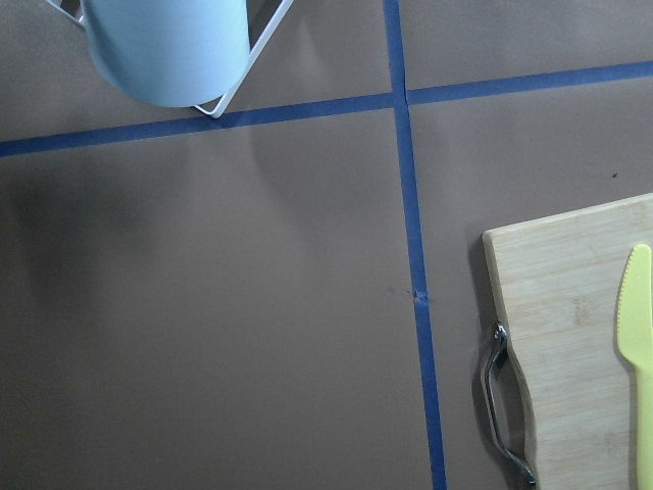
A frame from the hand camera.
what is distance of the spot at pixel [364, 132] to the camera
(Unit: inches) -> approx. 12.3 inches
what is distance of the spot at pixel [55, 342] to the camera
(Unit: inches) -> approx. 12.9 inches
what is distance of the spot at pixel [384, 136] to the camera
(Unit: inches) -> approx. 12.3 inches
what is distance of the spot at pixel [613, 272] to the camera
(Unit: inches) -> approx. 12.0 inches
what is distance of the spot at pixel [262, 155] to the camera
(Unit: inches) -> approx. 12.4 inches
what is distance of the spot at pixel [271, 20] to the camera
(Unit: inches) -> approx. 11.6 inches
